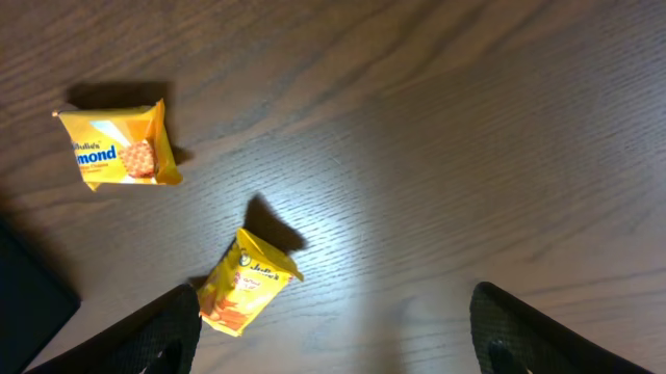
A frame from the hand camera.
Centering the tool tip on the yellow packet at x=121, y=145 calls for a sideways translation of 13.5 cm to the left.
The depth at the yellow packet at x=121, y=145 is 21.6 cm.
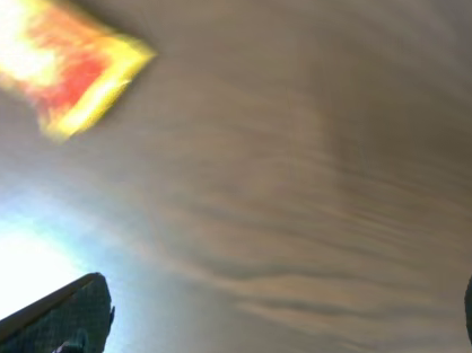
Centering the tool tip on the yellow Apollo packet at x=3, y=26 calls for a sideways translation of 16.4 cm to the left.
The depth at the yellow Apollo packet is 21.2 cm.
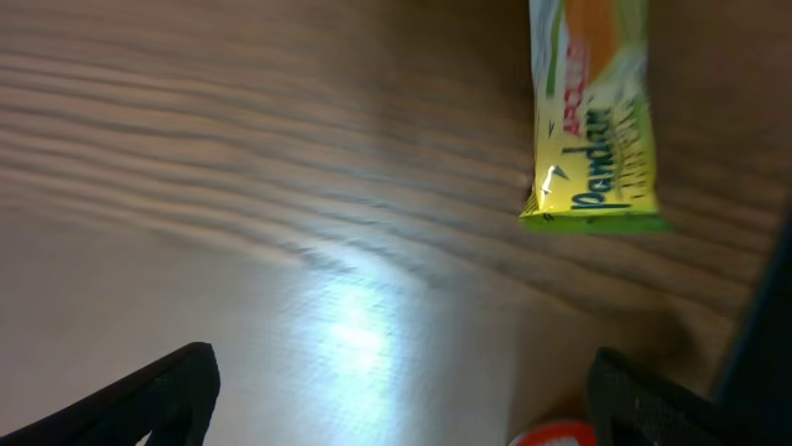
Centering the tool tip on the yellow snack packet calls for a sideways translation of 7.7 cm to the right.
The depth at the yellow snack packet is 15.9 cm.
